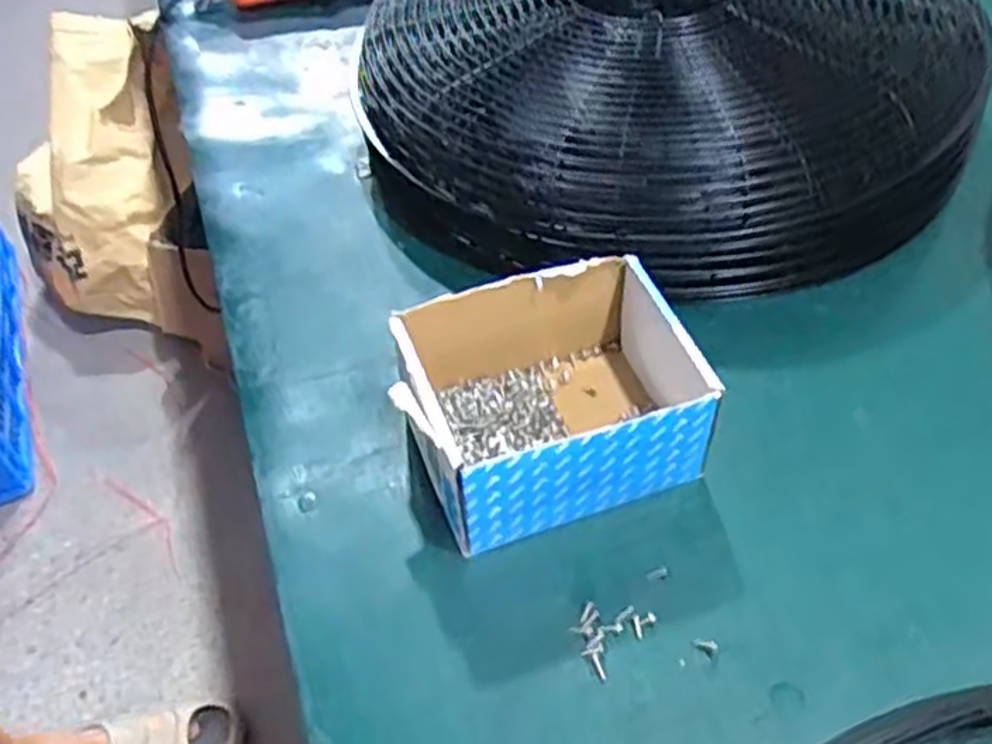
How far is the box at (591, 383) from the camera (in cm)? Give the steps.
Endpoints: (418, 455), (705, 357)
Physical size ~ 15.4 cm
Apparent size = sqrt((705 - 418)**2 + (455 - 357)**2) = 303 px
Focal length ~ 880 px
Depth = focal length * physical size / apparent size = 880 * 15.4 / 303 = 44.7 cm
